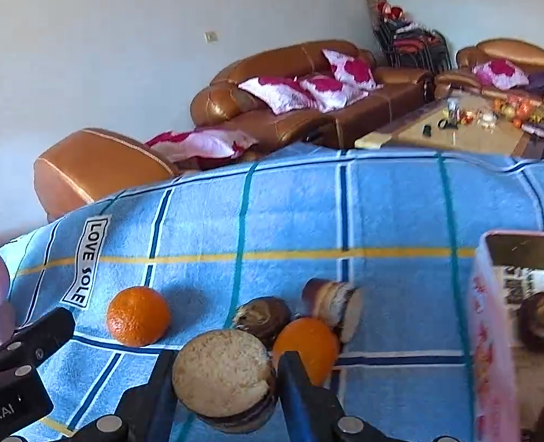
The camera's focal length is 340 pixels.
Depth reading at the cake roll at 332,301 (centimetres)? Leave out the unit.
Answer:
18.2
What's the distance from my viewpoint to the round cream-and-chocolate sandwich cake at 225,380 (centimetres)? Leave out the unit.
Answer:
9.4
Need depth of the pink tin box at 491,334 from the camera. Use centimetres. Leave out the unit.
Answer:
13.0
